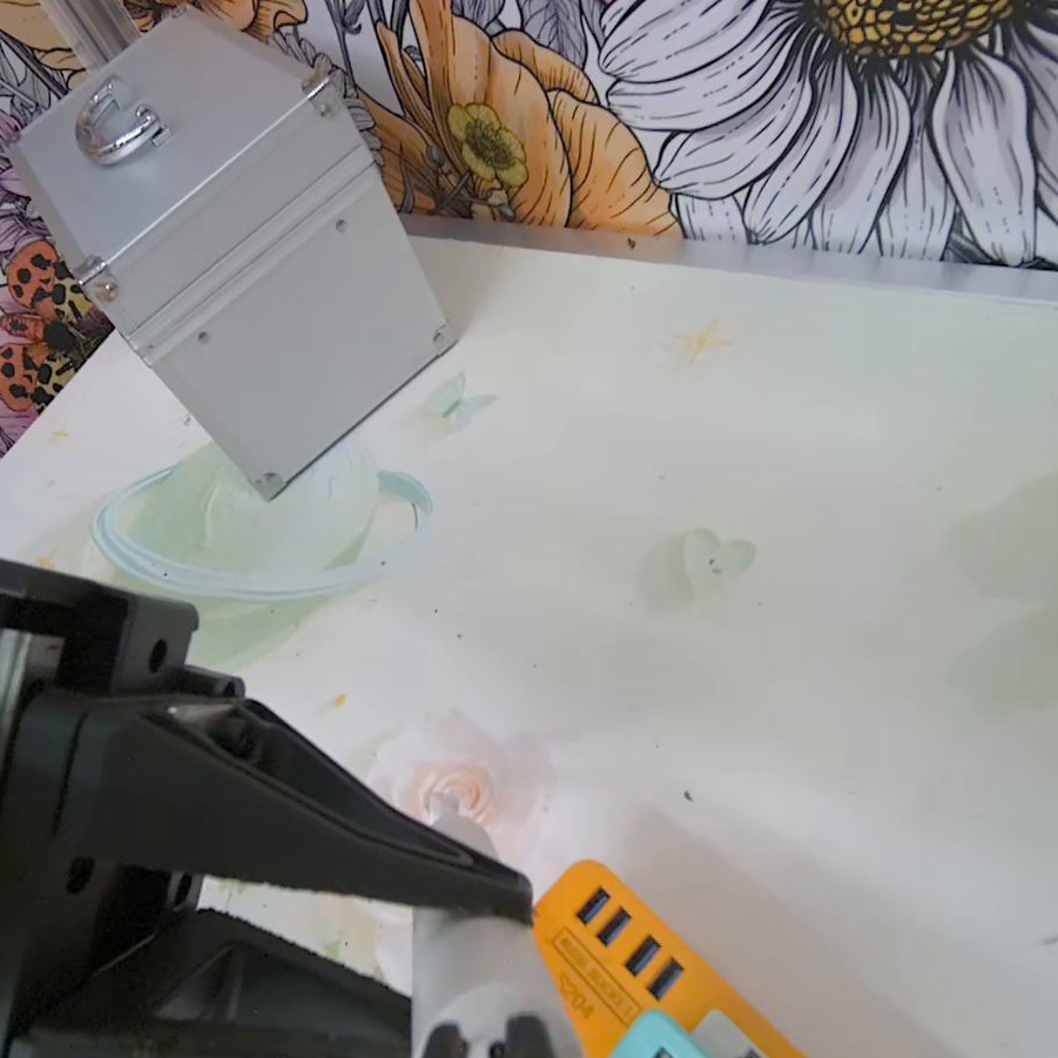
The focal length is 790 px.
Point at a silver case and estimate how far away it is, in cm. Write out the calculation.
Pixel: (234, 240)
Endpoints: (123, 334), (359, 132)
Size in the image = √((359 − 123)² + (334 − 132)²) = 311 px
True size ≈ 15.6 cm
Depth = focal length × true size ÷ size in the image = 790 × 15.6 ÷ 311 = 39.6 cm
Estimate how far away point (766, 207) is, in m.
0.467
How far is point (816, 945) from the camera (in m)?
0.279
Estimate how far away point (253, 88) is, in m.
0.419
